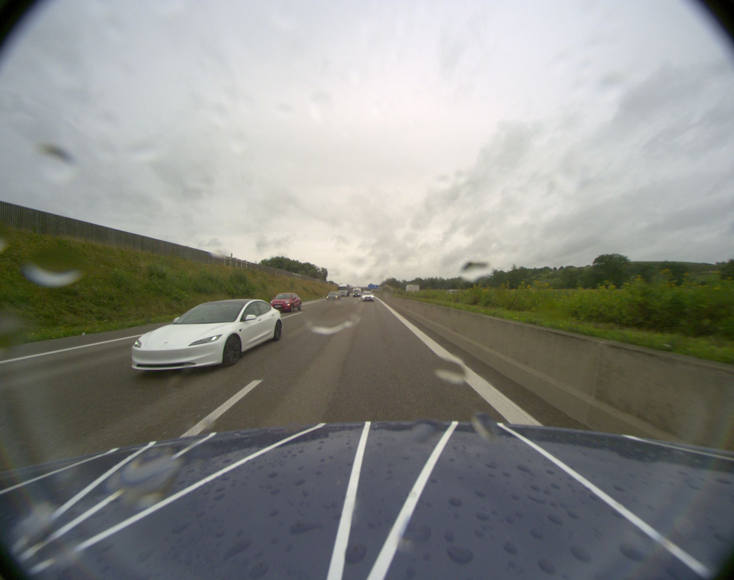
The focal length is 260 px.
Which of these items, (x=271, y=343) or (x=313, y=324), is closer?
(x=271, y=343)

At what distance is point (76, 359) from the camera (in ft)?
23.5

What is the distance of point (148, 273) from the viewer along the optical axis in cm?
2372

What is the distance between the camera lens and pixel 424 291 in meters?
21.6

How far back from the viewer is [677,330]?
3615 millimetres

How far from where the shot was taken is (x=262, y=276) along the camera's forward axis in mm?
54353

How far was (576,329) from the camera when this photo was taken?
4913 millimetres

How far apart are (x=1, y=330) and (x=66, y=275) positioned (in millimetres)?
7017

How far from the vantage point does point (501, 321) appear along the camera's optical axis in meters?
5.96

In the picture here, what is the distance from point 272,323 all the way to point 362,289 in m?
71.4

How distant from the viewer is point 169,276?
24.3m

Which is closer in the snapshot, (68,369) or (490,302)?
(68,369)

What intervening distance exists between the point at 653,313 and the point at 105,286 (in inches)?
1081

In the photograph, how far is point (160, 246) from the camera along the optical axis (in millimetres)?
31249

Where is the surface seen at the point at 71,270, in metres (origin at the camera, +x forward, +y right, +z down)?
(17.27, -19.91, -1.53)

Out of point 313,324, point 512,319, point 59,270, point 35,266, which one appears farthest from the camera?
point 59,270

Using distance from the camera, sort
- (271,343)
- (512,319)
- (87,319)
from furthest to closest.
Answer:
(87,319) → (271,343) → (512,319)

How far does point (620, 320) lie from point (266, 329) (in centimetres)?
796

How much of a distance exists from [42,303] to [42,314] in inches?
47.2

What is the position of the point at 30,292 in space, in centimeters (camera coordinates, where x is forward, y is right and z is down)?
(1418, -1859, -3)

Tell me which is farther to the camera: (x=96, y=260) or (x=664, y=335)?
(x=96, y=260)

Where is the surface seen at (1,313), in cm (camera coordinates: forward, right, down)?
(1198, -1704, 93)

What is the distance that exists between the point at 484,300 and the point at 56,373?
12257 mm
